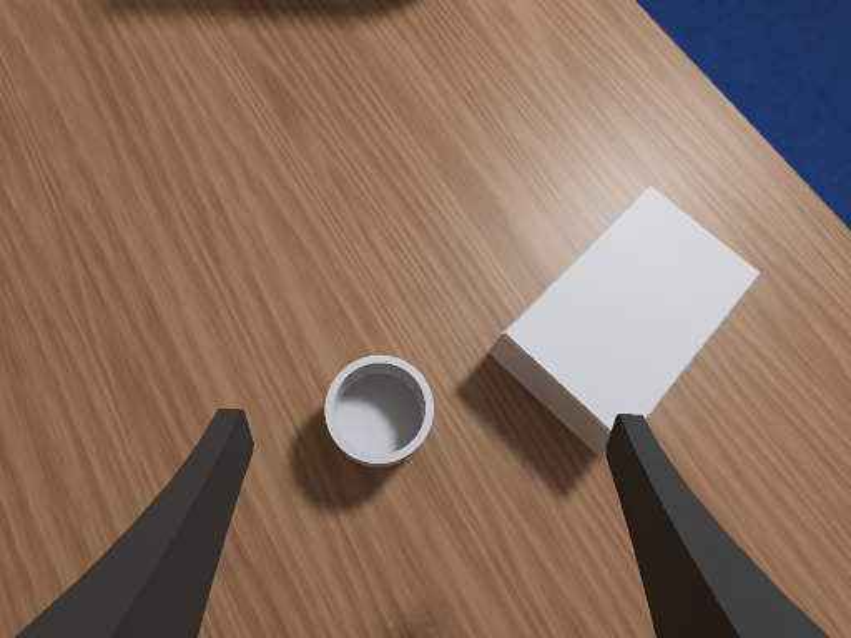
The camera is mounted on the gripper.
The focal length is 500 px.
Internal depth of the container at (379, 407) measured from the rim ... 1.4 centimeters
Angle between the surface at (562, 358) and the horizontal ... 0 deg
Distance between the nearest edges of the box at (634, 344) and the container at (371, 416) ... 2.8 centimeters
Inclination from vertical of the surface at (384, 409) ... 90 deg
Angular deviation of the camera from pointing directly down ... 21 deg
